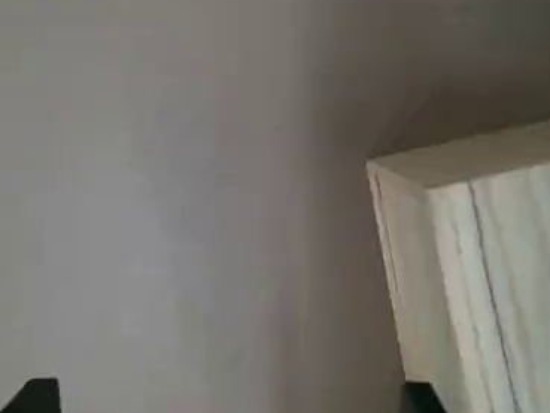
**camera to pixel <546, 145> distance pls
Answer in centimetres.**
About 45.4 cm from the camera.

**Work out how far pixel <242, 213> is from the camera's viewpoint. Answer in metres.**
I'd estimate 0.588 m.

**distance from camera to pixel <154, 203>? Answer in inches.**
23.0 in.

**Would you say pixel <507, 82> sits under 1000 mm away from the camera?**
yes

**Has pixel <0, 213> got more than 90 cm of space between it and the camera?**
no

